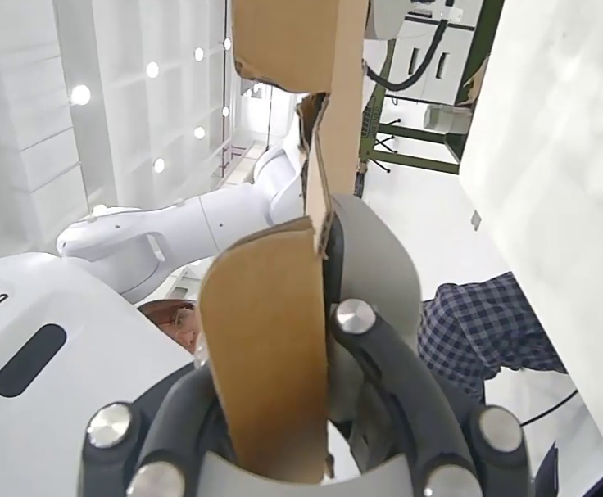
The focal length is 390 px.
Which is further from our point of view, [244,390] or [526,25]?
[526,25]

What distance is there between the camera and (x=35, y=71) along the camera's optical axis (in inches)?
151.09

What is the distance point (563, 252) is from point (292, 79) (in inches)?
14.48

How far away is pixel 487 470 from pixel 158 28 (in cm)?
610.1

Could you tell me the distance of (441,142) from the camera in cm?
111.9

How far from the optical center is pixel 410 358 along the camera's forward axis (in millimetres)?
80

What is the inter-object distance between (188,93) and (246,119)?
1.129 meters

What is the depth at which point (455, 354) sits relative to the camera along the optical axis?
27.81 inches

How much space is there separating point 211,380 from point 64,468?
11.83 inches

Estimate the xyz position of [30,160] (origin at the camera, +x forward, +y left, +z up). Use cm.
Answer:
(395.1, 275.0, 90.6)

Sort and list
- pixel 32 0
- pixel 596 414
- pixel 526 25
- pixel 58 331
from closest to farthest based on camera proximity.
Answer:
1. pixel 596 414
2. pixel 58 331
3. pixel 526 25
4. pixel 32 0

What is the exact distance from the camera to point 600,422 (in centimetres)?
27.6

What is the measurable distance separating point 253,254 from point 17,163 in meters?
4.814

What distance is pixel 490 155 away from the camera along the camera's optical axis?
539 millimetres

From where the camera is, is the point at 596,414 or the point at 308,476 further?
the point at 596,414

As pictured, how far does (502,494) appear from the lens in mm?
62

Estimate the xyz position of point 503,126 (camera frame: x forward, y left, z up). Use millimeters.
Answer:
(503, -275, 169)

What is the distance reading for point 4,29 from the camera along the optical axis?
3.483 m

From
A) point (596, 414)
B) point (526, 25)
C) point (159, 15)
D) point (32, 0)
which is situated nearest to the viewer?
point (596, 414)

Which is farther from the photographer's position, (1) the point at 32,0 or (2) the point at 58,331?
(1) the point at 32,0

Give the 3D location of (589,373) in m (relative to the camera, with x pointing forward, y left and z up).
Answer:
(0.298, -0.230, -0.101)

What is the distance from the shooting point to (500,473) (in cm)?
6.5

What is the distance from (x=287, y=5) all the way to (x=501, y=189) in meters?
0.497
